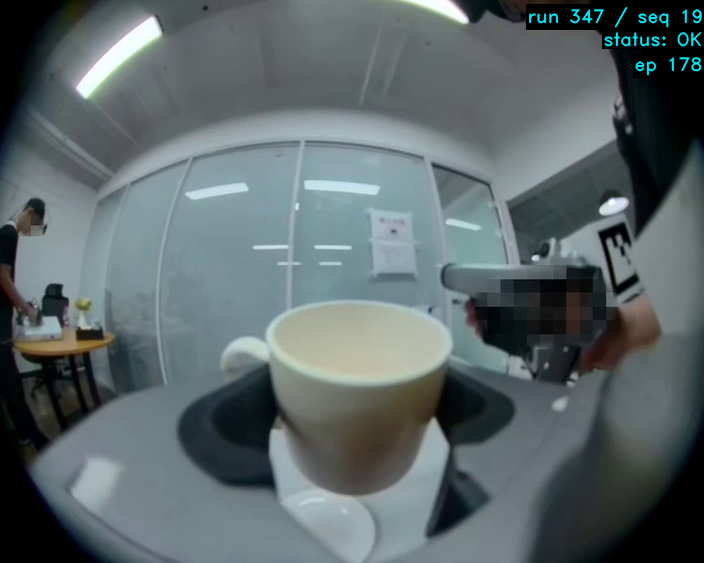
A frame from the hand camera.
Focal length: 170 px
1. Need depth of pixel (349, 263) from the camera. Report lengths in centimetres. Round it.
Around 102 cm.
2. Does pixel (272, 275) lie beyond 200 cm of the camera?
no
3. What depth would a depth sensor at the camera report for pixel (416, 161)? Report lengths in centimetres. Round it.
123 cm or so.
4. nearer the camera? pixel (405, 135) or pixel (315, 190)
Pixel (315, 190) is in front.
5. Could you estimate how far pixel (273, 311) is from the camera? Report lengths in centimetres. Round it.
Roughly 91 cm from the viewpoint.
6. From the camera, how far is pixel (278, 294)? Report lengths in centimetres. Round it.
Roughly 93 cm from the viewpoint.
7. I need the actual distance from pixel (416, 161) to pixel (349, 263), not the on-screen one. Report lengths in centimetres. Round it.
They're about 115 cm apart.
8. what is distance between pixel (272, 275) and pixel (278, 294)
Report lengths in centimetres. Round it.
I'd say 12 cm.
